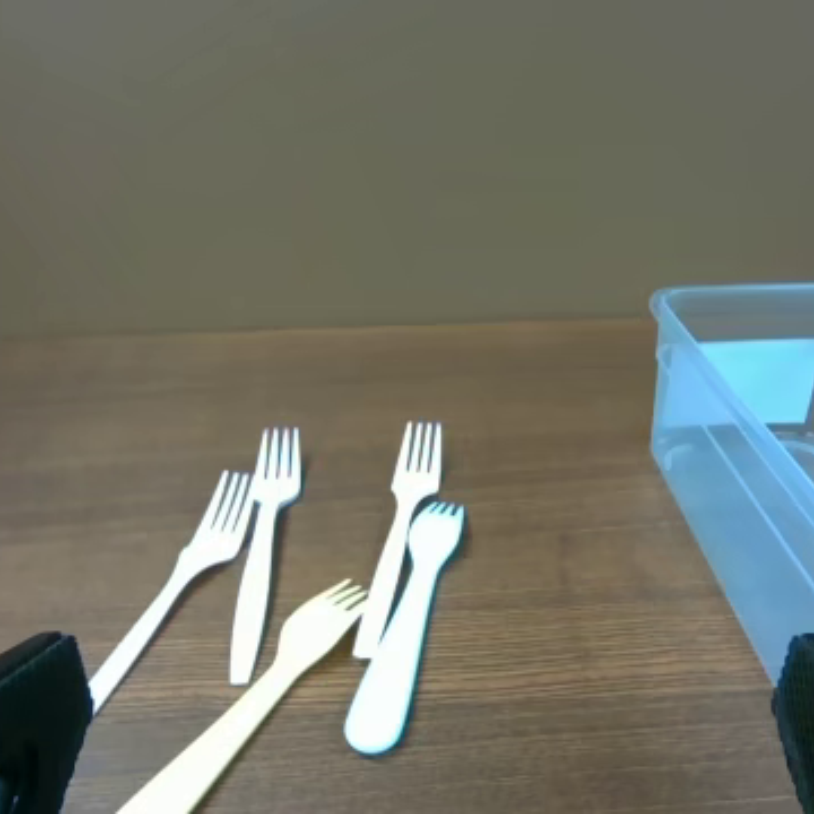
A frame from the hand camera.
<question>Give the along-axis distance from the fingertip plane to the white plastic fork seen at (213, 550). Give it in cm.</question>
<answer>Around 23.5 centimetres forward.</answer>
<question>Which way to the white plastic fork seen at (213, 550) from the tool tip, left or right?</question>
<answer>Should be left.</answer>
